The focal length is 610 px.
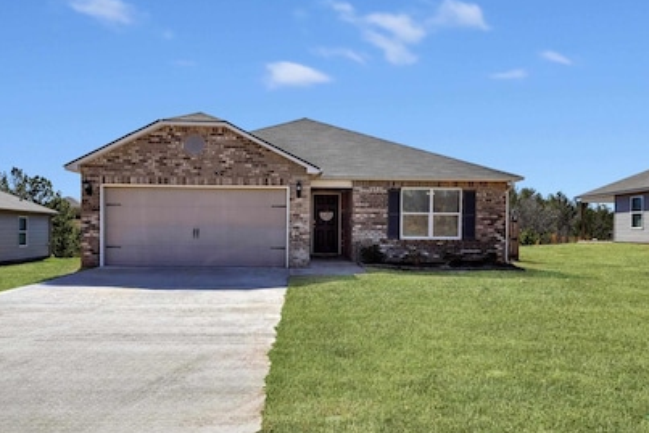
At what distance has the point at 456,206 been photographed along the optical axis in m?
18.1

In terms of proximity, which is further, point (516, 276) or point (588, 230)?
point (588, 230)

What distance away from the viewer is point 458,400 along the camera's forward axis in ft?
15.6

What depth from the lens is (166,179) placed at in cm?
1601

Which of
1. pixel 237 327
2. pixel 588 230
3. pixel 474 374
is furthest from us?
pixel 588 230

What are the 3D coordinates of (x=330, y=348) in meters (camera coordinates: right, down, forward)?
(0.07, 1.47, 6.68)

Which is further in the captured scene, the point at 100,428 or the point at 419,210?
the point at 419,210

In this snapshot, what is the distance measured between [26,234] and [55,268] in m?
6.78

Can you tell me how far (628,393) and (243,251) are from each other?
12.4 metres

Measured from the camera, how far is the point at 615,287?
12345 millimetres

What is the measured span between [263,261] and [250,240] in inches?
26.1

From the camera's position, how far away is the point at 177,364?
6256 mm

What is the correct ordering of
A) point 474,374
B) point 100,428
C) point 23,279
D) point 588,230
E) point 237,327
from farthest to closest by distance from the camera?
1. point 588,230
2. point 23,279
3. point 237,327
4. point 474,374
5. point 100,428

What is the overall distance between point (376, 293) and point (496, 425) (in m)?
6.85

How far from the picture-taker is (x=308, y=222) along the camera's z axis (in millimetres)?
16463

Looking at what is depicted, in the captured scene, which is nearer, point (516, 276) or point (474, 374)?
point (474, 374)

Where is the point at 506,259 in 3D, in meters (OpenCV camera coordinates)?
(5.51, 1.33, 18.31)

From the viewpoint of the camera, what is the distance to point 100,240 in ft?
53.0

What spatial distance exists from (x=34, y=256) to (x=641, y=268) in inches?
935

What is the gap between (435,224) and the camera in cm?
1809

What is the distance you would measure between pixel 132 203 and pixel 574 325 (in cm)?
1193

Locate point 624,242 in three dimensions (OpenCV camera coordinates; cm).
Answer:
(1470, 128, 2971)

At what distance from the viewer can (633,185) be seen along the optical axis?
1135 inches
